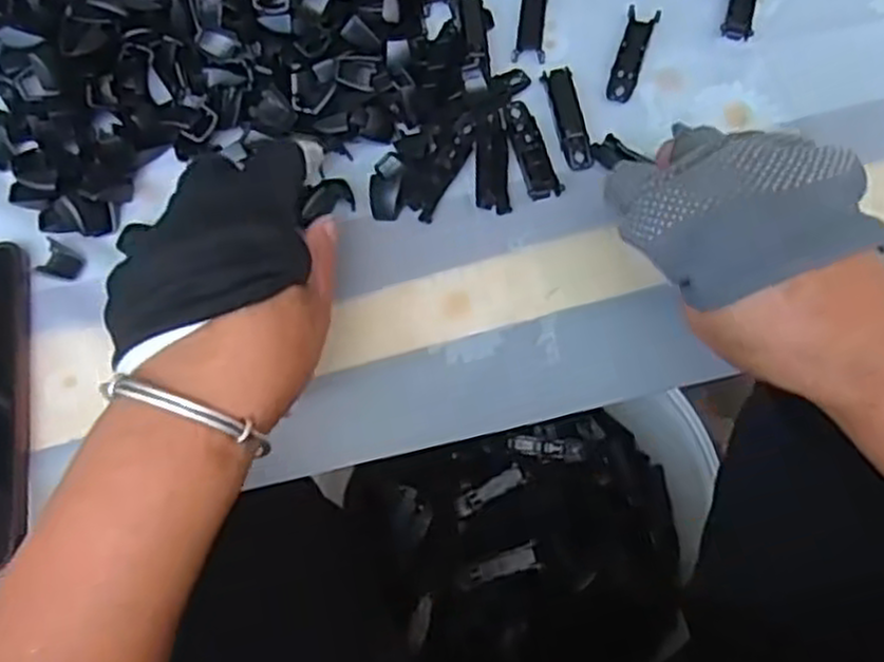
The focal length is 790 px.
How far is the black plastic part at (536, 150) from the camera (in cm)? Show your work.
Endpoints: (510, 102), (549, 197)
True span ~ 5.5 cm
Apparent span = sqrt((549 - 510)**2 + (197 - 102)**2) = 103 px
Depth = focal length * true span / apparent span = 790 * 5.5 / 103 = 42.2 cm
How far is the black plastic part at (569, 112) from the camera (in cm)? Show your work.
Endpoints: (554, 69), (583, 170)
True span ~ 5.7 cm
Apparent span = sqrt((583 - 554)**2 + (170 - 69)**2) = 105 px
Depth = focal length * true span / apparent span = 790 * 5.7 / 105 = 42.9 cm
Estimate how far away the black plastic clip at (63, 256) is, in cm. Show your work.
Endpoints: (48, 249), (86, 265)
True span ~ 2.1 cm
Apparent span = sqrt((86 - 48)**2 + (265 - 249)**2) = 41 px
Depth = focal length * true span / apparent span = 790 * 2.1 / 41 = 40.5 cm
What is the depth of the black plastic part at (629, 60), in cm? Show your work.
Endpoints: (642, 19), (618, 103)
True span ~ 5.0 cm
Apparent span = sqrt((642 - 618)**2 + (103 - 19)**2) = 87 px
Depth = focal length * true span / apparent span = 790 * 5.0 / 87 = 45.4 cm
